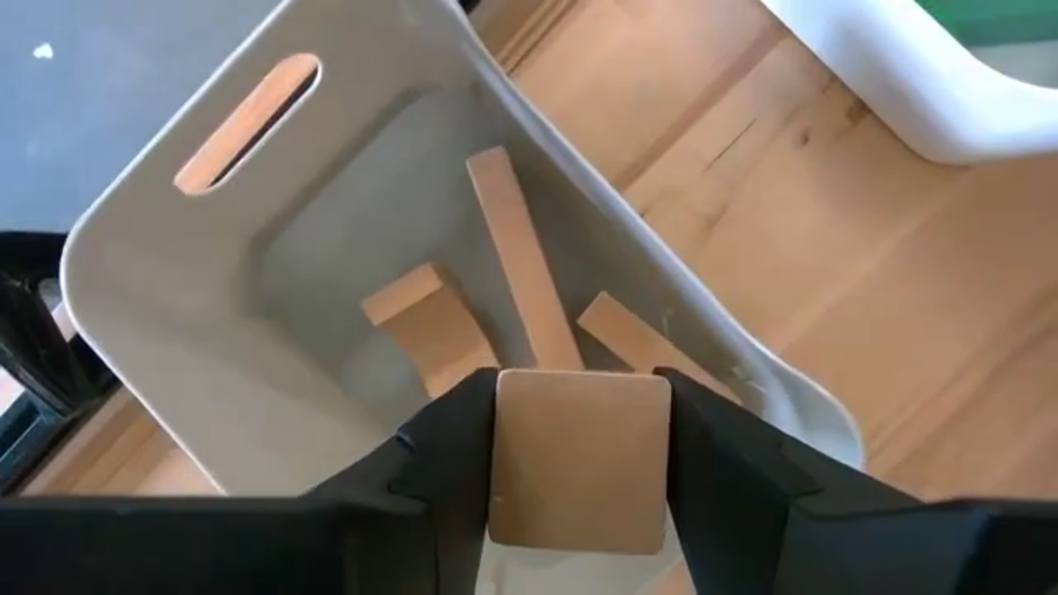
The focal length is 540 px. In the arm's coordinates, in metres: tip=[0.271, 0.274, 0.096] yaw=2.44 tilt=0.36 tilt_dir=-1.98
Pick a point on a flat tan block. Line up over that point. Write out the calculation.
Flat tan block: at (577, 458)
Spot straight below the gripper: (582, 396)
Gap right in the picture ≈ -0.001 m
Gap up in the picture ≈ -0.007 m
Picture right, in the arm's axes = (cos(yaw), sin(yaw)) = (cos(2.44), sin(2.44)) = (-0.764, 0.645)
Picture up, in the arm's axes = (-sin(yaw), cos(yaw)) = (-0.645, -0.764)
Move = gap right × picture right + gap up × picture up = -0.001 × (-0.764, 0.645) + (-0.007) × (-0.645, -0.764) = (0.005, 0.005) m
Target = tip + move = (0.271, 0.274) + (0.005, 0.005) = (0.276, 0.279) m
Length of the move = √(0.005² + 0.005²) = 0.007 m
Lined up to begin with (within 0.02 m)? 0.007 < 0.02, so yes
